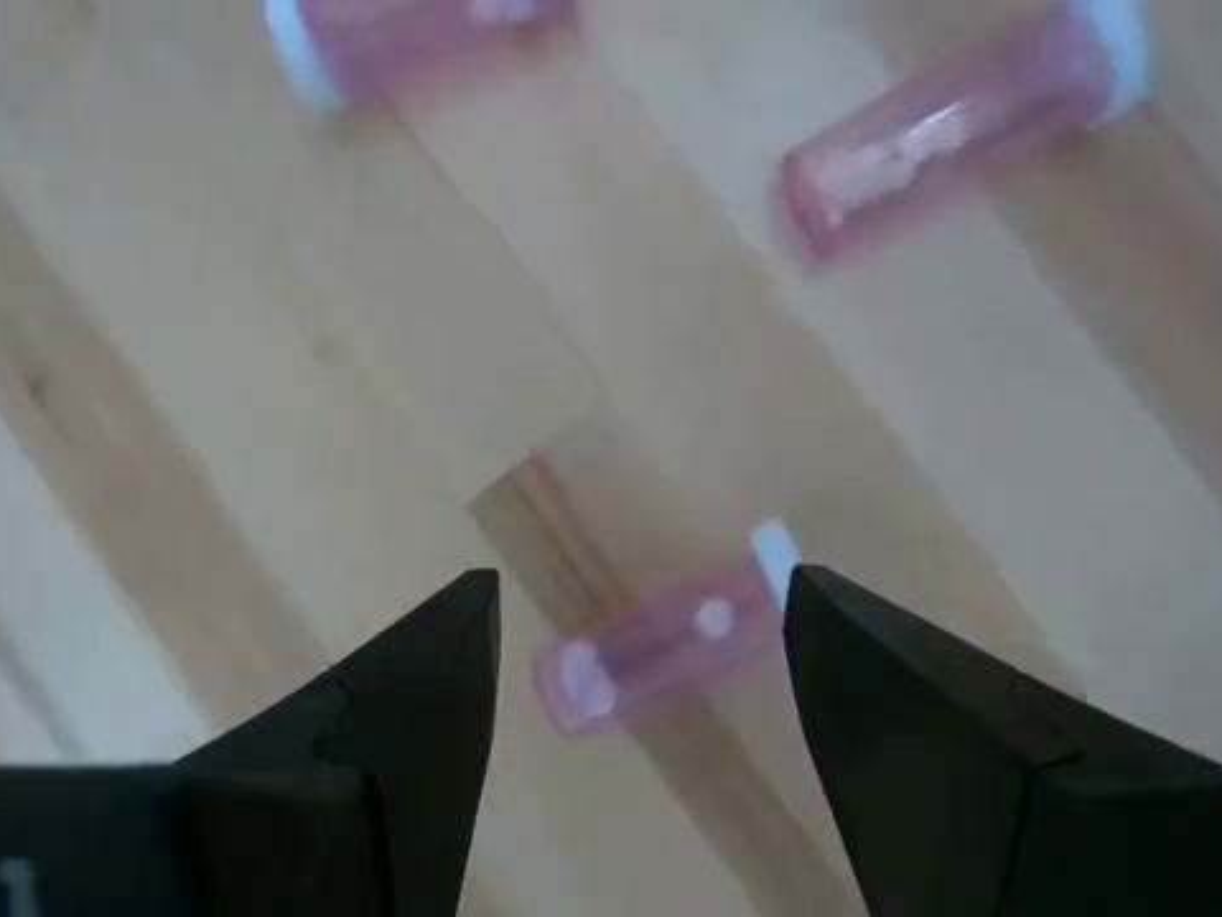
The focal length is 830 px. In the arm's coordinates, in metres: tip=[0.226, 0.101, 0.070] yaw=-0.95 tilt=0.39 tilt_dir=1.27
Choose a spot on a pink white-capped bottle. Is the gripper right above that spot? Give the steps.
Pink white-capped bottle: pixel (650, 658)
Going straight down, the gripper lands at: (701, 528)
Error right in the image ≈ -0.010 m
Error up in the image ≈ -0.027 m
Image right, in the arm's axes = (cos(yaw), sin(yaw)) = (cos(-0.95), sin(-0.95)) = (0.582, -0.813)
Image up, in the arm's axes = (-sin(yaw), cos(yaw)) = (0.813, 0.582)
Move = error right × image right + error up × image up = -0.010 × (0.582, -0.813) + (-0.027) × (0.813, 0.582) = (-0.028, -0.008) m
Goal = tip + move = (0.226, 0.101) + (-0.028, -0.008) = (0.198, 0.093) m
Distance to move = √((-0.028)² + (-0.008)²) = 0.029 m
Lined up (within 0.02 m)? 0.029 ≥ 0.02, so no
